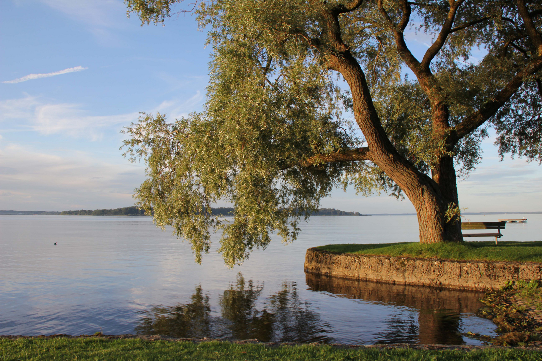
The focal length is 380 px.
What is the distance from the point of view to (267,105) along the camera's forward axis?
1038 centimetres

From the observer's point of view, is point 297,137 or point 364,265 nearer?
point 297,137

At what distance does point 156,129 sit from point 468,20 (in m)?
15.7

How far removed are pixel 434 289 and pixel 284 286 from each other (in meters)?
5.59

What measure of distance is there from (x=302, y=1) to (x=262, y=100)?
472 cm

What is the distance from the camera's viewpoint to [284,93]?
10977 mm

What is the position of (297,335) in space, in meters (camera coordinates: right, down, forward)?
(0.63, 3.61, 8.75)

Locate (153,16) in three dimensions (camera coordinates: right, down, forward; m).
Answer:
(-4.62, -6.42, 14.75)

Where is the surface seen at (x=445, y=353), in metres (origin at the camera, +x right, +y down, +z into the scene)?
(2.85, 2.83, 6.16)

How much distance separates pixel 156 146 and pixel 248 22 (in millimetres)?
6234

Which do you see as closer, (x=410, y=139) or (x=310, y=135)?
(x=310, y=135)

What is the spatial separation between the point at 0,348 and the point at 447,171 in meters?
16.4

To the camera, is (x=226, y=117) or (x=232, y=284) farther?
(x=232, y=284)

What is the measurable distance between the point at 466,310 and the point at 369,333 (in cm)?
379

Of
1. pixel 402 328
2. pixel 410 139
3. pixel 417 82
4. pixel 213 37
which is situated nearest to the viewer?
pixel 402 328

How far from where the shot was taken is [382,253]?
16.2 metres

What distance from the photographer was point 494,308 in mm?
10523

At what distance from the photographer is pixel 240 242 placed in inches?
501

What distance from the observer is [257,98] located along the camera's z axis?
1019cm

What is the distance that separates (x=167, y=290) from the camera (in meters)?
14.4

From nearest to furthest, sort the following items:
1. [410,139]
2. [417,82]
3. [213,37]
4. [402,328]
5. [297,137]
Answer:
[402,328], [297,137], [213,37], [410,139], [417,82]

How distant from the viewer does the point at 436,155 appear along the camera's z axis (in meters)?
14.9

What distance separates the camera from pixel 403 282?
14.6 metres
